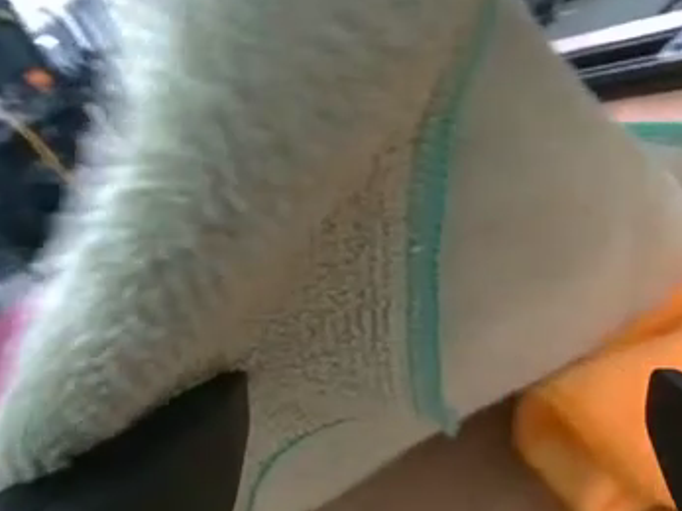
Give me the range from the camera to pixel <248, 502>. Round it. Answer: 12 centimeters.
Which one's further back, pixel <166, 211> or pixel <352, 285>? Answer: Pixel <352, 285>.
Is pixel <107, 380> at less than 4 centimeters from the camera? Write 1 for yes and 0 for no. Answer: 0
